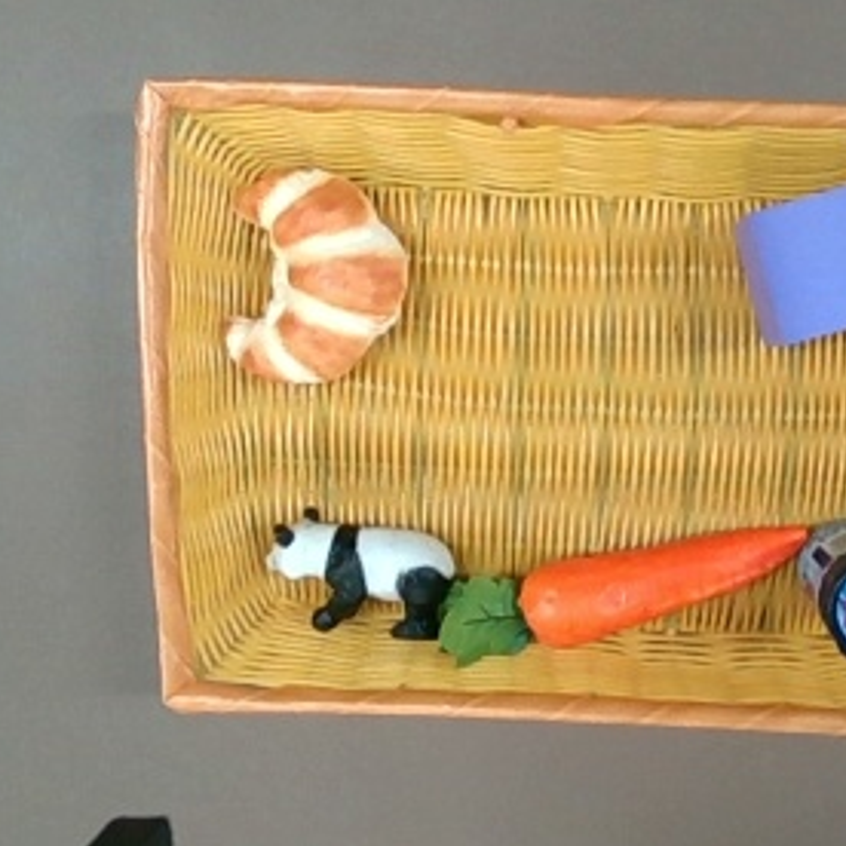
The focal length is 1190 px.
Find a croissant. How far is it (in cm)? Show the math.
Location: (338, 262)
Endpoints: (311, 380), (327, 172)
Span in the image = sqrt((327 - 311)**2 + (380 - 172)**2) = 209 px
Real span ~ 9.5 cm
Depth = focal length * real span / span in the image = 1190 * 9.5 / 209 = 54.1 cm
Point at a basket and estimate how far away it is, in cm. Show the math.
Location: (571, 393)
Endpoints: (571, 718), (592, 99)
Span in the image = sqrt((592 - 571)**2 + (718 - 99)**2) = 619 px
Real span ~ 27.7 cm
Depth = focal length * real span / span in the image = 1190 * 27.7 / 619 = 53.3 cm
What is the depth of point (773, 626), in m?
0.595
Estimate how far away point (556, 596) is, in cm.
56.5
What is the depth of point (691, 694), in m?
0.558
